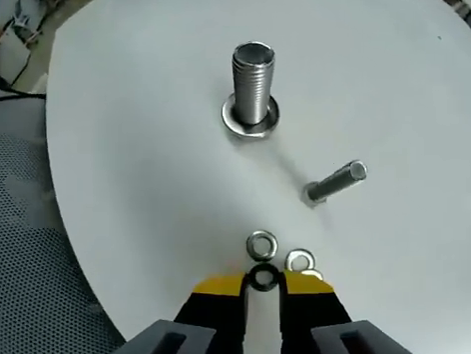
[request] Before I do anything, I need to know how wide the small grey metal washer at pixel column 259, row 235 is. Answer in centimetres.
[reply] 1.9 centimetres.
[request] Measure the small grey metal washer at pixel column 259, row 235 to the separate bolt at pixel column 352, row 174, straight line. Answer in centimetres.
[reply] 7.1 centimetres.
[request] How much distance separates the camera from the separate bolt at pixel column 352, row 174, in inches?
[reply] 3.0 inches.
